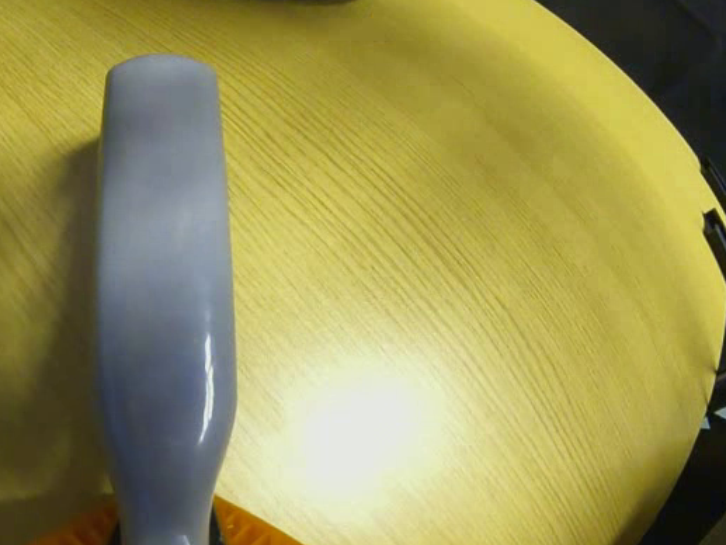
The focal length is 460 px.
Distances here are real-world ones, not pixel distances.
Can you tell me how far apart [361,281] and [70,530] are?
0.425ft

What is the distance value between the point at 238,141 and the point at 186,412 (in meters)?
0.123

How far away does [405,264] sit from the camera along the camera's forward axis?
17.5cm

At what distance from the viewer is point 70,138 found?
0.433 ft

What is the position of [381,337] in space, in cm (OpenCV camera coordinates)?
(0.7, 2.5, 15.8)

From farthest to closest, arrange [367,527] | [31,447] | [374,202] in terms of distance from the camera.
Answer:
1. [374,202]
2. [367,527]
3. [31,447]

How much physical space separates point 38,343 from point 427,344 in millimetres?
134

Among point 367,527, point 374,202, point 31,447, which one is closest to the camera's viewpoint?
point 31,447

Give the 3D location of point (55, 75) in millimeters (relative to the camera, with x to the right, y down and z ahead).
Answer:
(-116, -100, 139)

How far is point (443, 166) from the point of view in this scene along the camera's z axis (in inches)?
8.18

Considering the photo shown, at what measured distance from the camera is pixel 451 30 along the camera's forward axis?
0.287 m

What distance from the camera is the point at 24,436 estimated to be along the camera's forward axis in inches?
3.62

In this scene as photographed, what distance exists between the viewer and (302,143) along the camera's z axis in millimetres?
176

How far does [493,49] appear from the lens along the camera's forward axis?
30.3 cm

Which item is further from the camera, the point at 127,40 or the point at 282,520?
the point at 127,40

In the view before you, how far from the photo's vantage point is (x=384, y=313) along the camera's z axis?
0.531 ft

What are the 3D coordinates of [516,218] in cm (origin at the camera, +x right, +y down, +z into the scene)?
(8.0, -3.1, 21.9)

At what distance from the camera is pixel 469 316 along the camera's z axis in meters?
0.181

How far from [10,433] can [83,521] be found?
0.124ft

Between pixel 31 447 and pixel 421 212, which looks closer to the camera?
pixel 31 447

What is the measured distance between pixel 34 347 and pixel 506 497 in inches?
7.57

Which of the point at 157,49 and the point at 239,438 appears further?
the point at 157,49

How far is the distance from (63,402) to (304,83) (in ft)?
0.588
